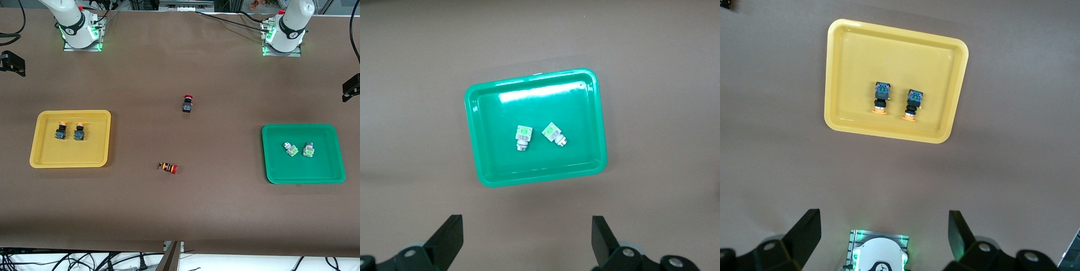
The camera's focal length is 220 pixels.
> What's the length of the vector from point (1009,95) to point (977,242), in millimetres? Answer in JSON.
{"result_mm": 563}
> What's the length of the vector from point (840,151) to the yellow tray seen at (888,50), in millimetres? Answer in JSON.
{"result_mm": 300}
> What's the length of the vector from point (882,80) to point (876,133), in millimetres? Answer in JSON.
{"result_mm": 139}
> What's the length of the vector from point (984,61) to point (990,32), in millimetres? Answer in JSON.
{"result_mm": 68}
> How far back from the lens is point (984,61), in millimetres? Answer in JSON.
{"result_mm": 553}
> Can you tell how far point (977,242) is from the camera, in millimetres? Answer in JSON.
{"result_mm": 109}
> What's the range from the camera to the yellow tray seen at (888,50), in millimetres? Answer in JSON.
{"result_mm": 536}
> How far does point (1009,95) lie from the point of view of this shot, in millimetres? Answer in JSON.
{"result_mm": 585}
